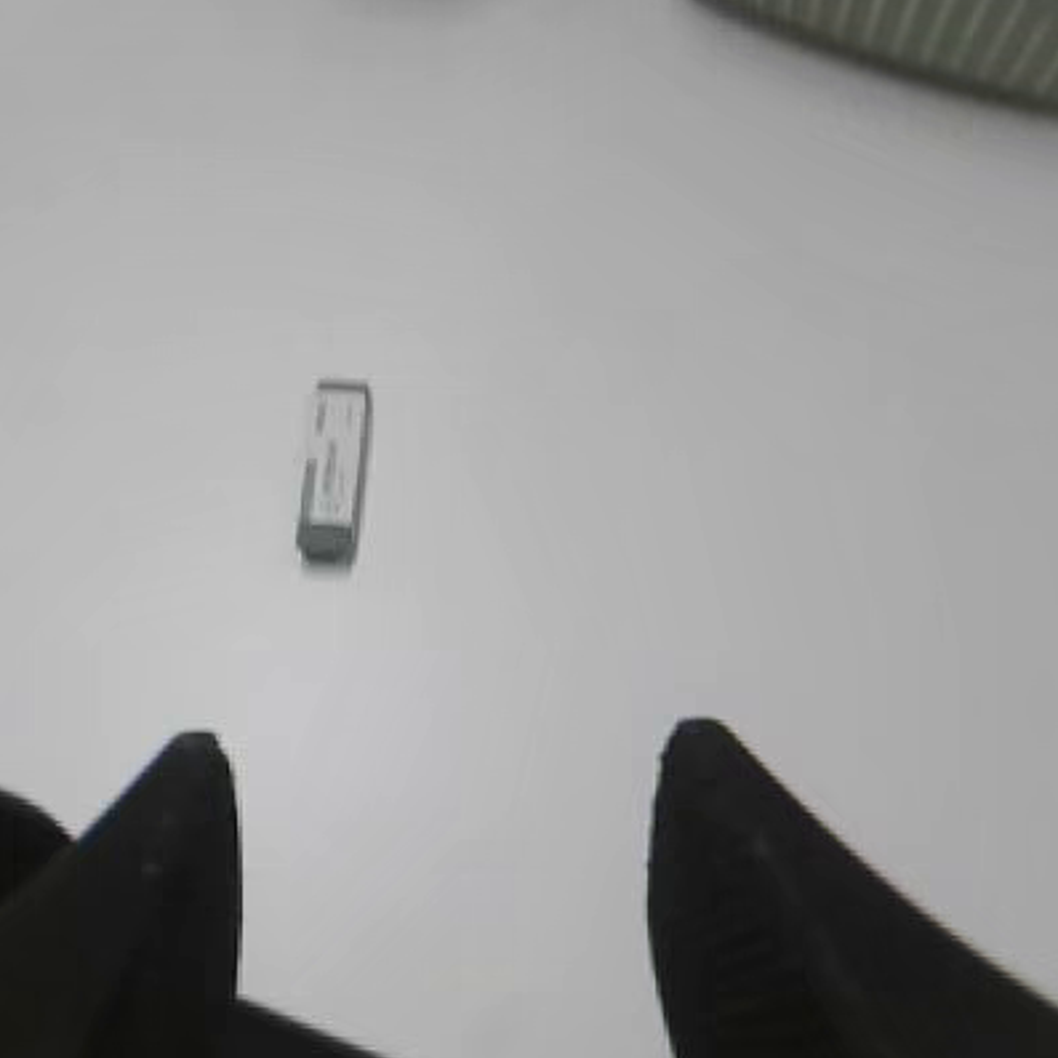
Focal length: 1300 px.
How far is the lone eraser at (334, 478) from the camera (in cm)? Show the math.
Real span ~ 5.4 cm
Opposite edges: (324, 562), (346, 382)
Span in pixels = sqrt((346 - 324)**2 + (562 - 382)**2) = 181 px
Depth = focal length * real span / span in pixels = 1300 * 5.4 / 181 = 38.8 cm
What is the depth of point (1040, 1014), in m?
0.076
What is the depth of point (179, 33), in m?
0.456
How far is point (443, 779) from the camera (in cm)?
33.5
